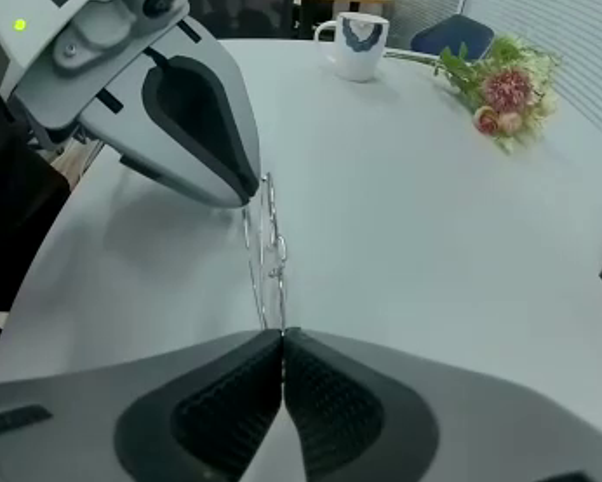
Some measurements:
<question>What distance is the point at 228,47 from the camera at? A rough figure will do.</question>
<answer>42 cm.</answer>
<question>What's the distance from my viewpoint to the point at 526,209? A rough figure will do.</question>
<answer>23 cm.</answer>
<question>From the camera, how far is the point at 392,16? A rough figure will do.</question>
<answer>150 cm.</answer>
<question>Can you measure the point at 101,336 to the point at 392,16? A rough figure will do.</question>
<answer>234 cm.</answer>
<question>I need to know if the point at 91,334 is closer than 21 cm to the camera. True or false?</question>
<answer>True.</answer>
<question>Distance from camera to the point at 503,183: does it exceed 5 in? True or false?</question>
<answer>True.</answer>
